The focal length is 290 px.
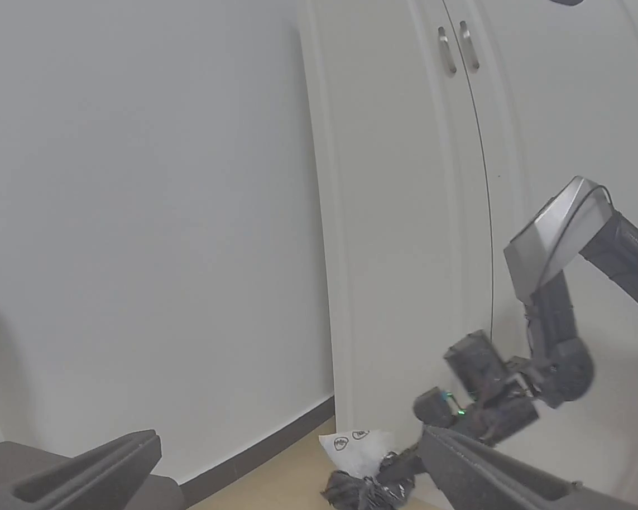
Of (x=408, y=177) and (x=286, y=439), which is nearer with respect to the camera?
(x=408, y=177)

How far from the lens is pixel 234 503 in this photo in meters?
0.612

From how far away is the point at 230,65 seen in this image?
792 millimetres

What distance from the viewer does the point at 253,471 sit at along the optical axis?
0.755 metres

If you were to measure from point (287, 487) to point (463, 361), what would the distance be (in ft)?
2.396

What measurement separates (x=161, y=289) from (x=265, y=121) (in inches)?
24.13

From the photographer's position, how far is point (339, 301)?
73.0 cm

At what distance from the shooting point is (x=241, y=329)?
2.567ft

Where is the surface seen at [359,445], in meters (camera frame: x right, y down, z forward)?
(0.060, 0.253, 0.338)

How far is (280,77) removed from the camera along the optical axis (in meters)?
0.953

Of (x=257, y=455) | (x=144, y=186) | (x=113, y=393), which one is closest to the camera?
(x=113, y=393)

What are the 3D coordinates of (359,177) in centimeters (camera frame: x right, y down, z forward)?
(9.6, -18.2, 67.3)

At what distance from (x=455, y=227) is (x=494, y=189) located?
0.101 m

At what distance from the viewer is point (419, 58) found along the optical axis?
546 mm

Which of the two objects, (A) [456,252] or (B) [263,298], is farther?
(B) [263,298]

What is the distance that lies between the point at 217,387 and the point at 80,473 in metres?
0.759

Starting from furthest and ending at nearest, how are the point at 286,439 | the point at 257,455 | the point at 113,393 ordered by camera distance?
the point at 286,439
the point at 257,455
the point at 113,393

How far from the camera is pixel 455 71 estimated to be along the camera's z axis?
501 mm

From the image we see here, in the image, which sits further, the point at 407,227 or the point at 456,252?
the point at 407,227

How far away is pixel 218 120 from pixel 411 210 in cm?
57.4

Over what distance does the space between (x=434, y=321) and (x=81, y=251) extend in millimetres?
751

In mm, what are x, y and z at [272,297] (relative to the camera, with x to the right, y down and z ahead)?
(-144, 128, 875)

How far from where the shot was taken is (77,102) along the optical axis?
476 millimetres
